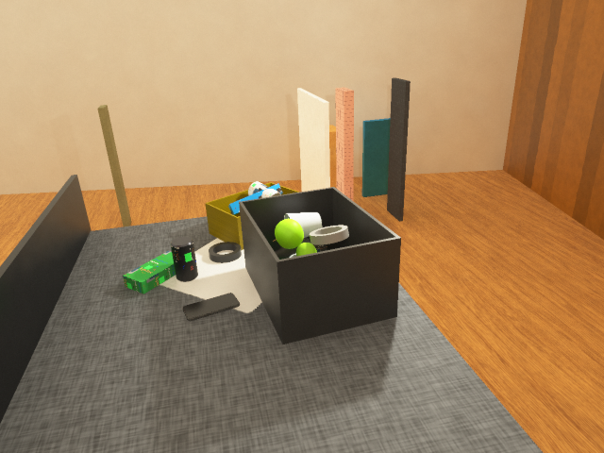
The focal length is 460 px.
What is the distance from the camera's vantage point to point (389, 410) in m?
0.887

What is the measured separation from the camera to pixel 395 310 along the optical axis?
114.6 cm

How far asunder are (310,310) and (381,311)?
191 millimetres

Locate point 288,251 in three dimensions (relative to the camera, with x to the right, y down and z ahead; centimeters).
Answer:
(-3.9, 7.2, 130.9)

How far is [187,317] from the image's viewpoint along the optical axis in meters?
1.172

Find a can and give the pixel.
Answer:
(184, 259)

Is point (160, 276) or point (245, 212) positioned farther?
point (160, 276)

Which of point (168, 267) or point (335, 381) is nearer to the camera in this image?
point (335, 381)

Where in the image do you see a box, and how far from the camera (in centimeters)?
(150, 274), 132.4 centimeters

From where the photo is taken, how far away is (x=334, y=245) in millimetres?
1344

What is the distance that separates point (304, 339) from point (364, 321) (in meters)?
0.157

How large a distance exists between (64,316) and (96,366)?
0.876 ft

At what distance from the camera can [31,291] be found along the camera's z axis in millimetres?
1113

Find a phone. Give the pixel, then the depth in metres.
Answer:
(210, 307), 1.211 metres

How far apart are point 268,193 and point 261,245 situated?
52.1 centimetres

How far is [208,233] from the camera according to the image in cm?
167.2

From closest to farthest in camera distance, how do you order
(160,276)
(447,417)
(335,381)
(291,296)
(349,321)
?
(447,417)
(335,381)
(291,296)
(349,321)
(160,276)

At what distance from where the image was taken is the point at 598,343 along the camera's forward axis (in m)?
2.406

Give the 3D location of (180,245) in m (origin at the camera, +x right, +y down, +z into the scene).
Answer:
(-0.349, 0.056, 1.302)

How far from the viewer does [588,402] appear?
2.049 metres
